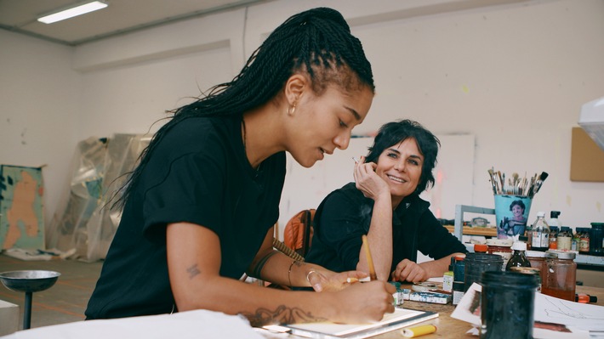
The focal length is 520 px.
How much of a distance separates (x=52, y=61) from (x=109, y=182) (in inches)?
82.7

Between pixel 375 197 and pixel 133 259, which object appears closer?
pixel 133 259

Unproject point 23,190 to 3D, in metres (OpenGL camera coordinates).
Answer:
(-3.71, -0.28, -6.93)

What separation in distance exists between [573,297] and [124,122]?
21.5 feet

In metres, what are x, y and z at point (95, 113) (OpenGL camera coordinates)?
(-2.96, 0.81, -7.48)

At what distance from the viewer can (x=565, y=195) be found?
405 centimetres

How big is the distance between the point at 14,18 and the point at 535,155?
6.07 meters

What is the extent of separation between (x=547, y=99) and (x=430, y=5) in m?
1.25

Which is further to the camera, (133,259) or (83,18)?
(83,18)

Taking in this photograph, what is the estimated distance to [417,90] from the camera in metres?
4.73

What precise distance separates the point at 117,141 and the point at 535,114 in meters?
5.09

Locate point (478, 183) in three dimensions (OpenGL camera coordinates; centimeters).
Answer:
(149, -12, -438)

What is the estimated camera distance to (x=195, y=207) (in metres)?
0.97

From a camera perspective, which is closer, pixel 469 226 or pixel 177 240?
pixel 177 240

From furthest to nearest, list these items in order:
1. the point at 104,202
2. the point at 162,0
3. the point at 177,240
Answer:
the point at 104,202 > the point at 162,0 > the point at 177,240

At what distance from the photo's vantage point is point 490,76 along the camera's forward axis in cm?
436

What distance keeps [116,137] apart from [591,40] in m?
5.55

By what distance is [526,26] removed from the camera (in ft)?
13.8

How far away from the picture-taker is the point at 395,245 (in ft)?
7.25

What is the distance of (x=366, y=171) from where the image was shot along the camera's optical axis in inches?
85.2

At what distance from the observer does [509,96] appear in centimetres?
428

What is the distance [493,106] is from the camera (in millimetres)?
4355

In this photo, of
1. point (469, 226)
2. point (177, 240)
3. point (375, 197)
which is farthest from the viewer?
point (469, 226)
